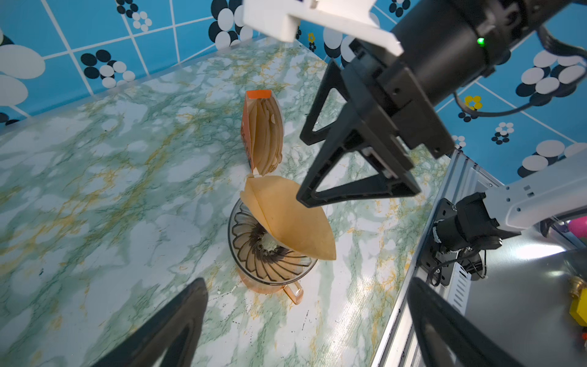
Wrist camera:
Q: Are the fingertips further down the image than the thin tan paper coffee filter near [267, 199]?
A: Yes
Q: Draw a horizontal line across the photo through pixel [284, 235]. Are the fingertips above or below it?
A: Below
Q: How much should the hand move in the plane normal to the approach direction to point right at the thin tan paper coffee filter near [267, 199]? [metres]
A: Left 0.040 m, down 0.041 m
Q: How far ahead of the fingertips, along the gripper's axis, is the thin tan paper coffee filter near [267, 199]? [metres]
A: ~0.129 m
